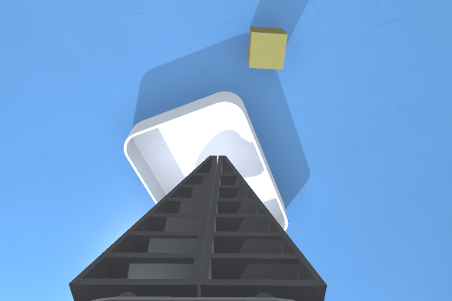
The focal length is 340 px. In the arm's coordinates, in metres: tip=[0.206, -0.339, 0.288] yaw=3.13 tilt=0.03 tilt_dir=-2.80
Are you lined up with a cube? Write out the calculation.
Cube: pixel (266, 47)
Going straight down, the gripper lands at: (224, 66)
Gap right in the image ≈ 0.040 m
Gap up in the image ≈ 0.026 m
Image right, in the arm's axes = (cos(yaw), sin(yaw)) = (cos(3.13), sin(3.13)) = (-1.000, 0.012)
Image up, in the arm's axes = (-sin(yaw), cos(yaw)) = (-0.012, -1.000)
Move = gap right × image right + gap up × image up = 0.040 × (-1.000, 0.012) + 0.026 × (-0.012, -1.000) = (-0.040, -0.026) m
Goal = tip + move = (0.206, -0.339) + (-0.040, -0.026) = (0.166, -0.365) m
Length of the move = √((-0.040)² + (-0.026)²) = 0.048 m
Lined up (within 0.02 m)? 0.048 ≥ 0.02, so no
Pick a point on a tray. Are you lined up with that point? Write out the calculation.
Tray: pixel (198, 141)
Going straight down, the gripper lands at: (224, 66)
Gap right in the image ≈ -0.029 m
Gap up in the image ≈ -0.085 m
Image right, in the arm's axes = (cos(yaw), sin(yaw)) = (cos(3.13), sin(3.13)) = (-1.000, 0.012)
Image up, in the arm's axes = (-sin(yaw), cos(yaw)) = (-0.012, -1.000)
Move = gap right × image right + gap up × image up = -0.029 × (-1.000, 0.012) + (-0.085) × (-0.012, -1.000) = (0.030, 0.085) m
Goal = tip + move = (0.206, -0.339) + (0.030, 0.085) = (0.236, -0.254) m
Length of the move = √(0.030² + 0.085²) = 0.090 m
Lined up (within 0.02 m)? 0.090 ≥ 0.02, so no
